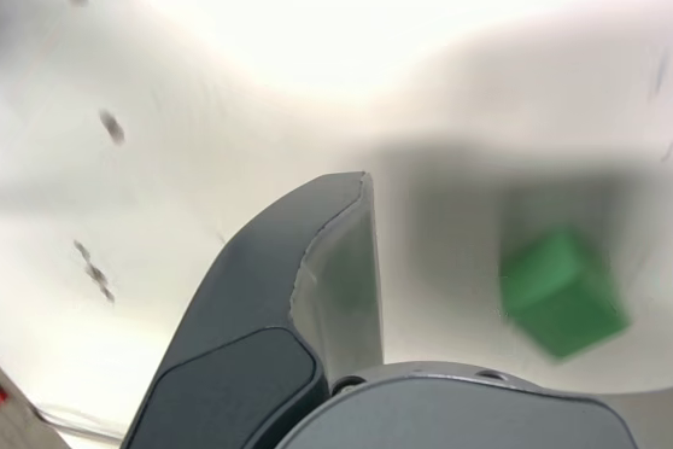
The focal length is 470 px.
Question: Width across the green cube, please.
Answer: Approx. 2.0 inches

